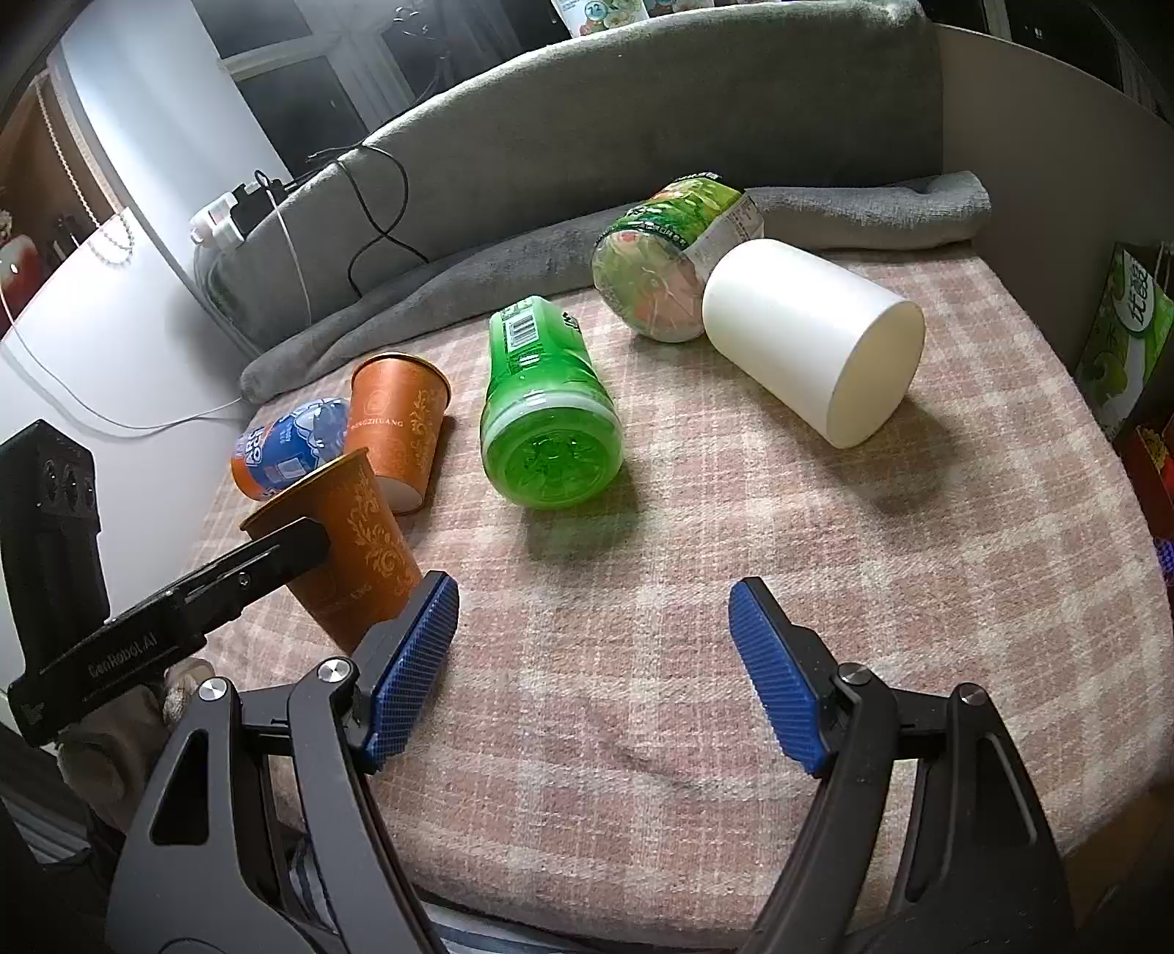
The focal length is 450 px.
Suppose an object were set at the exact midpoint of the white cup and the green bottle at (552,448). Would it show up right of the white cup in the image?
No.
From the camera's view, which way should the white cup be slid if it is meant to get closer to the green bottle at (552,448) sideways: right or left?
Left.
